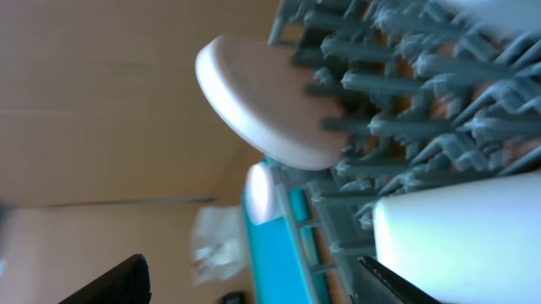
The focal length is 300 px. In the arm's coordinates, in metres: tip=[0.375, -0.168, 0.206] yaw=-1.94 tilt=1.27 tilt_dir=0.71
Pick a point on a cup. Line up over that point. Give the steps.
Cup: at (462, 246)
Where the gripper would land: (513, 243)
Error right in the image ~ -0.017 m
Error up in the image ~ -0.004 m
Image right, in the arm's axes = (cos(yaw), sin(yaw)) = (cos(-1.94), sin(-1.94)) = (-0.361, -0.933)
Image up, in the arm's axes = (-sin(yaw), cos(yaw)) = (0.933, -0.361)
Move = error right * image right + error up * image up = -0.017 * (-0.361, -0.933) + (-0.004) * (0.933, -0.361) = (0.002, 0.017) m
Target = tip + move = (0.375, -0.168) + (0.002, 0.017) = (0.377, -0.151) m
Length of the move = sqrt(0.002**2 + 0.017**2) = 0.017 m
Already lined up (within 0.02 m)? 0.017 < 0.02, so yes
